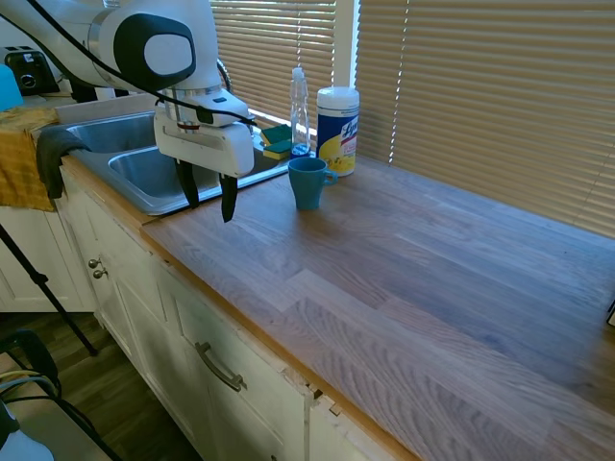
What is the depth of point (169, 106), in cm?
54.9
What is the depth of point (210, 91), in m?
0.54
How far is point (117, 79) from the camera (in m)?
0.45
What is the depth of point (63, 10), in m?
0.46
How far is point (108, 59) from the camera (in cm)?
43.4
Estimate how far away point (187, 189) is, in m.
0.67
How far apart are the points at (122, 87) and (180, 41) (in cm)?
9.5
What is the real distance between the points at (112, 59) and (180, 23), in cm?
9.4
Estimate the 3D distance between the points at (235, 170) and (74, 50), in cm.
24.2
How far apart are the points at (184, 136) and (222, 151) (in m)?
0.09
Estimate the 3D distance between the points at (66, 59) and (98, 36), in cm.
7.4
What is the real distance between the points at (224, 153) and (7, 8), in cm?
28.3
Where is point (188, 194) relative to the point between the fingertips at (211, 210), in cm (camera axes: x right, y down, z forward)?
-4.1, -2.9, 0.0
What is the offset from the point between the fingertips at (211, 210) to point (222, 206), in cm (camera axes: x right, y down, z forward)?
2.9, -0.6, -4.3
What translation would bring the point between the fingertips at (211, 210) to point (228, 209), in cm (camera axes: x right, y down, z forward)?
3.8, 0.0, -3.9
